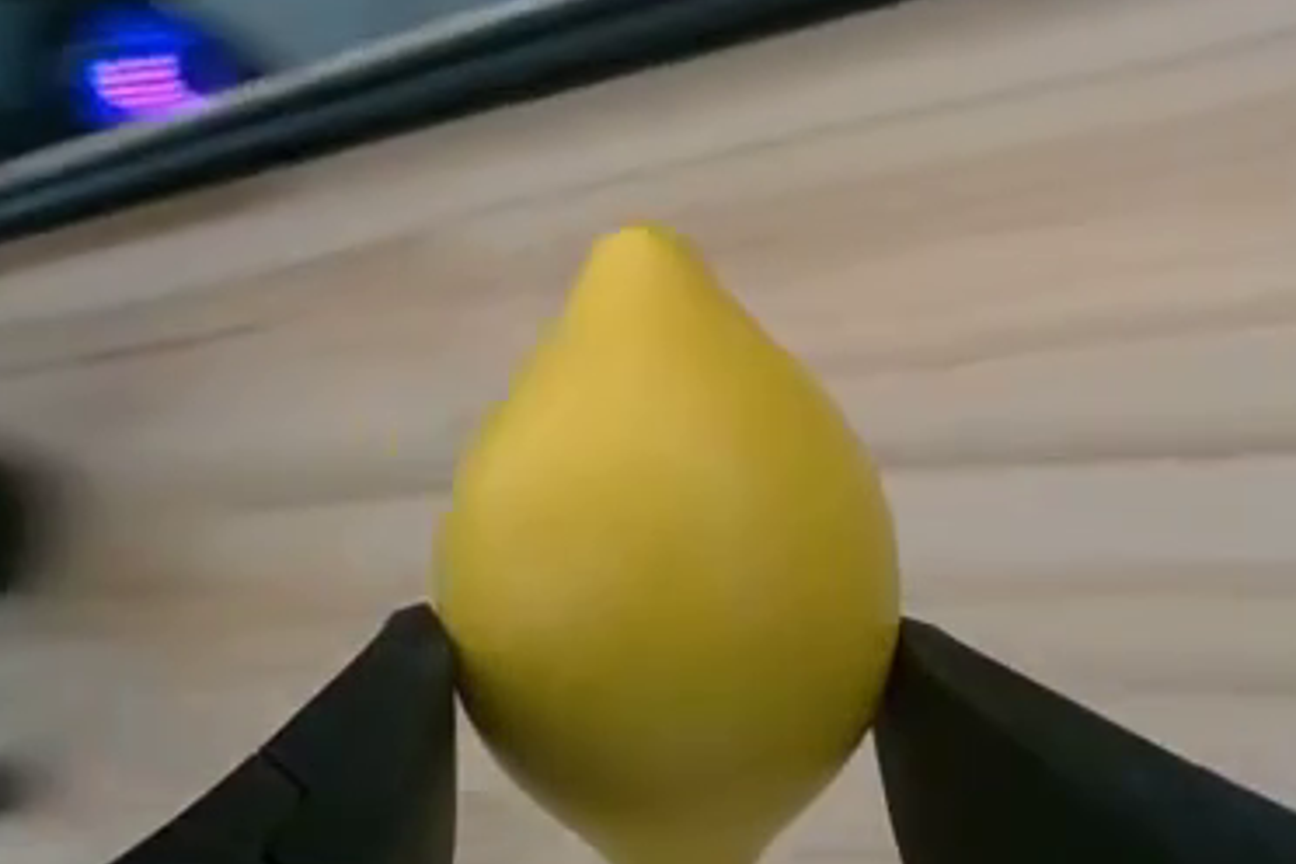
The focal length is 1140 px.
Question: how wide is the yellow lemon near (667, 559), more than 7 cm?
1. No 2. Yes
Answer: 1. No

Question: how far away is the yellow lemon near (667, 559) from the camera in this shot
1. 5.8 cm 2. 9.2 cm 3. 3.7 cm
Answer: 2. 9.2 cm

